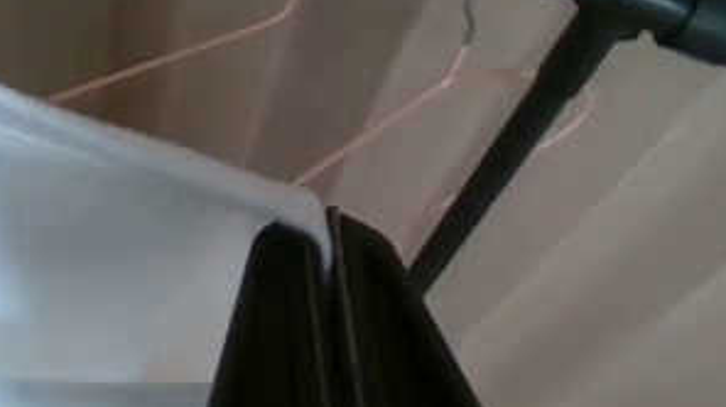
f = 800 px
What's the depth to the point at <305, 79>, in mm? 791 millimetres
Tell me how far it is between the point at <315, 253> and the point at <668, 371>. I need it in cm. 102.0 centimetres
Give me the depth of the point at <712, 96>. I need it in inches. 28.3 inches
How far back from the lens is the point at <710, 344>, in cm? 98.6 centimetres
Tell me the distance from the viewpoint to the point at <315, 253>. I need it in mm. 120 millimetres
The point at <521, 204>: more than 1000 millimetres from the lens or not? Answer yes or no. no
